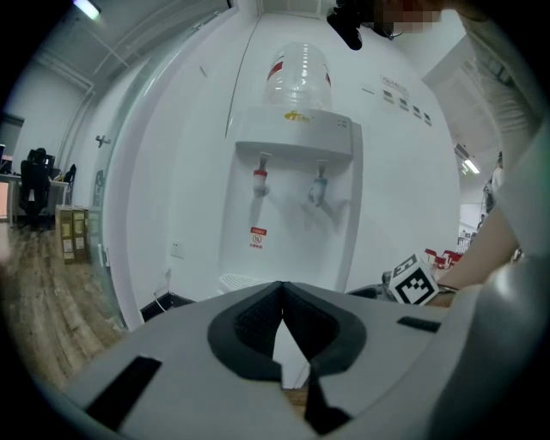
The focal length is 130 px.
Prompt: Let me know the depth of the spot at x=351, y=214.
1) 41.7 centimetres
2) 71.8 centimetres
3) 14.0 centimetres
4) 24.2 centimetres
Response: 4

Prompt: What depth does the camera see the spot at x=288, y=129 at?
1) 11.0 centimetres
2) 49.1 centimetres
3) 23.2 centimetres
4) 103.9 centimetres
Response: 3

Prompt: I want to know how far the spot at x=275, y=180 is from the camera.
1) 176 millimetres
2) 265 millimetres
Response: 2

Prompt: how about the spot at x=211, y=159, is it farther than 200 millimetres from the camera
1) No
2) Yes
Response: 2

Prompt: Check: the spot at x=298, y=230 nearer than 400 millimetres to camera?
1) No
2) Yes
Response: 2

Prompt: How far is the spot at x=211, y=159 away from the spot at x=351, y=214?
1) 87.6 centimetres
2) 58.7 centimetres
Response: 2

